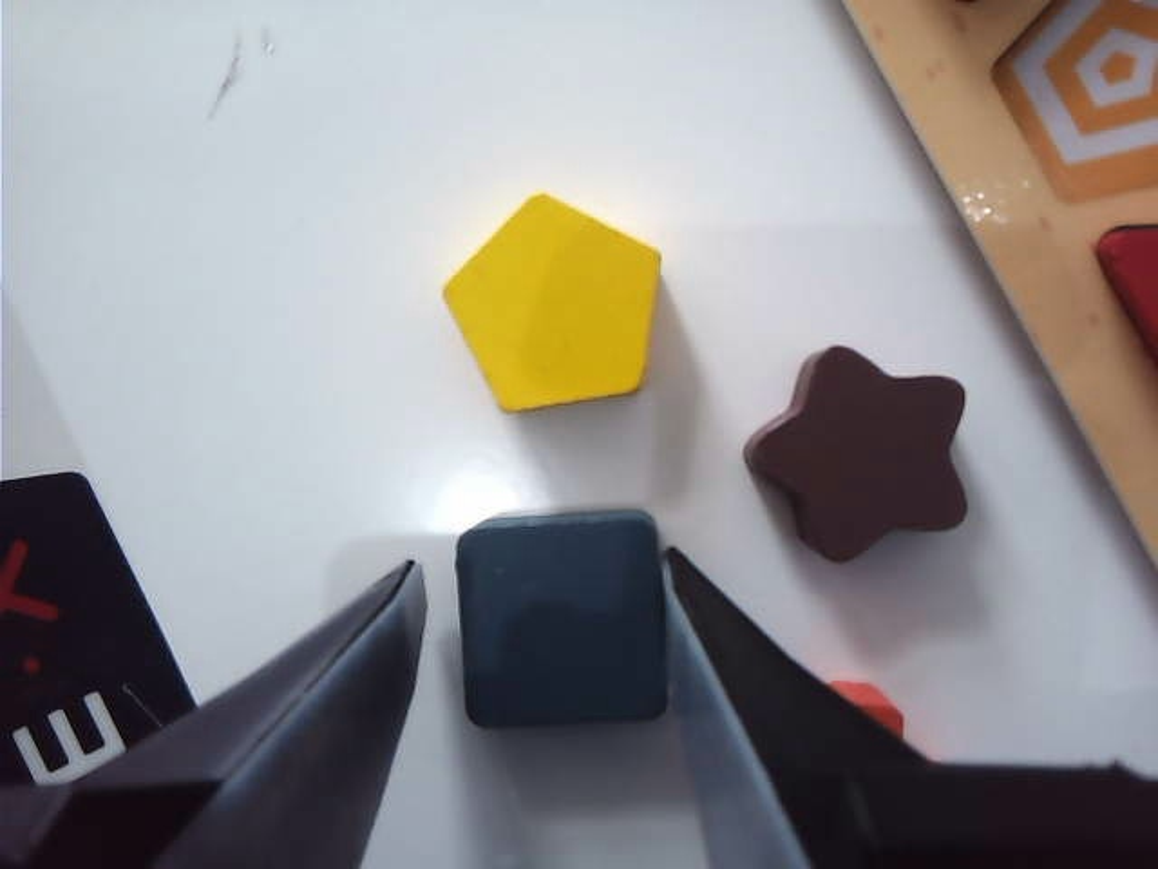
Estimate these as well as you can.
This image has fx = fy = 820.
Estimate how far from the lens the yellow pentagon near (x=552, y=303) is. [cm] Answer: 13.4
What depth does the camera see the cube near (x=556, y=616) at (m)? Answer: 0.129
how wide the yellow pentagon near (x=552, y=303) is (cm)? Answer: 3.4
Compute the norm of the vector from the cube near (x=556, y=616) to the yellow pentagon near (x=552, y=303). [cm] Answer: 5.0
